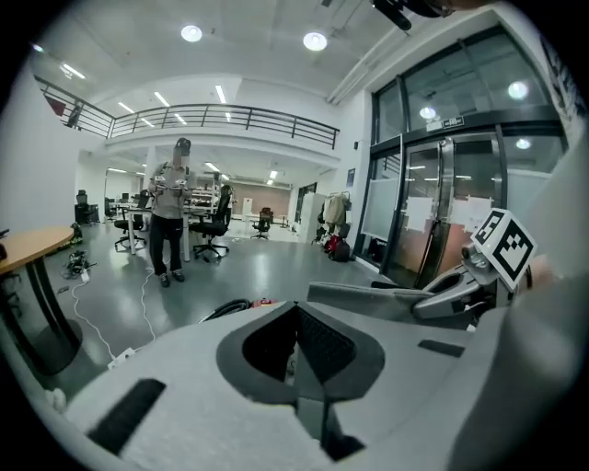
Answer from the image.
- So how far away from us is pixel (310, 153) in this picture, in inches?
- The depth is 140 in.
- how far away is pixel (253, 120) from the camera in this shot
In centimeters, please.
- The depth is 311 cm.
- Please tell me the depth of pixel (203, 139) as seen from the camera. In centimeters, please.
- 281 cm or so.
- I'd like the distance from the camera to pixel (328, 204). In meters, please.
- It's roughly 3.48 m from the lens.
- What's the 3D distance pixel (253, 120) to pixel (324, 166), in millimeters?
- roughly 2406 mm
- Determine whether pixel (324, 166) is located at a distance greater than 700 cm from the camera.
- No.
